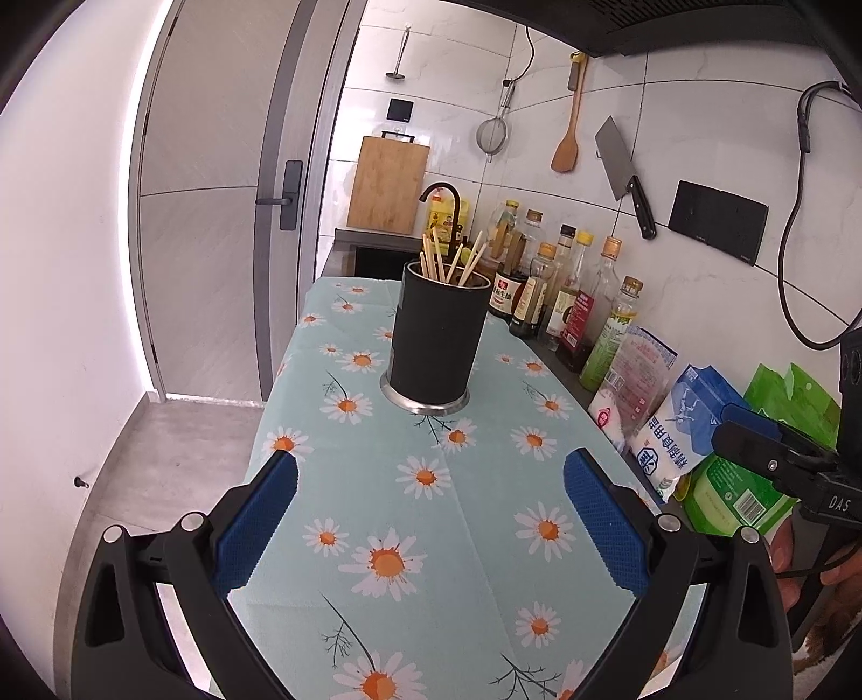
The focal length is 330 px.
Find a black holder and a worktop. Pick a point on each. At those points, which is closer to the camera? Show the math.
Black holder: at (438, 337), depth ~ 36.2 cm
Worktop: at (485, 539), depth ~ 26.2 cm
Compare the depths: 26.2 < 36.2
Closer: worktop
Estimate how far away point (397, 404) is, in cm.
40.6
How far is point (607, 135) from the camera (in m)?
0.495
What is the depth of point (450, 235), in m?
1.186
